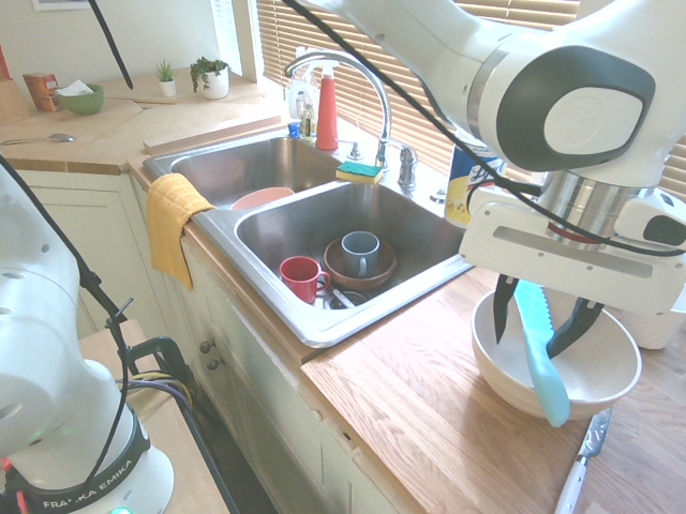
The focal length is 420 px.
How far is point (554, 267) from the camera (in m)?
0.41
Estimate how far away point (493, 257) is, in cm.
43.0
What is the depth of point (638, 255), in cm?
37.3
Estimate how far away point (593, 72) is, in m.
0.26
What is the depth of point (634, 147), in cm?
31.5
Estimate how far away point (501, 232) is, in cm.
41.7
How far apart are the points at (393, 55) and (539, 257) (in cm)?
23.4
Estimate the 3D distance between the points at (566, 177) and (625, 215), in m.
0.06
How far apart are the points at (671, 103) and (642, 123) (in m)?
0.03
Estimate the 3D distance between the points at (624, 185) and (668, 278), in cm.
10.7
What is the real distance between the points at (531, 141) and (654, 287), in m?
0.21
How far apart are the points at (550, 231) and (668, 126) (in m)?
0.12
